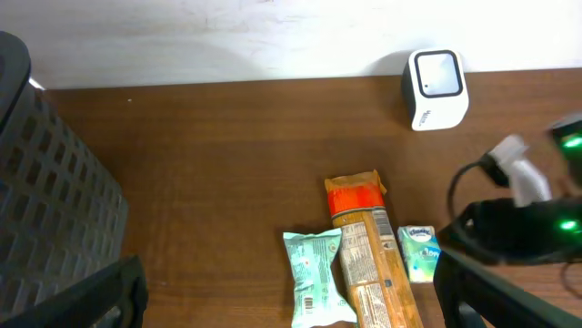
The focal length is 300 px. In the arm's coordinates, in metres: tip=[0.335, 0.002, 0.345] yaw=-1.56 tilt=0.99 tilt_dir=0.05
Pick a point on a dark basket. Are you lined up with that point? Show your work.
Dark basket: at (45, 192)
Going straight down, the gripper lands at: (305, 321)
Offset right in the picture ≈ -0.262 m
Offset up in the picture ≈ 0.106 m
Picture right, in the arm's axes = (cos(yaw), sin(yaw)) = (cos(-1.56), sin(-1.56)) = (0.011, -1.000)
Picture up, in the arm's axes = (-sin(yaw), cos(yaw)) = (1.000, 0.011)
Move = offset right × picture right + offset up × picture up = -0.262 × (0.011, -1.000) + 0.106 × (1.000, 0.011) = (0.103, 0.263) m
Target = tip + move = (0.335, 0.002) + (0.103, 0.263) = (0.438, 0.265) m
Distance to move = √(0.103² + 0.263²) = 0.282 m
Lined up (within 0.02 m)? 0.282 ≥ 0.02, so no
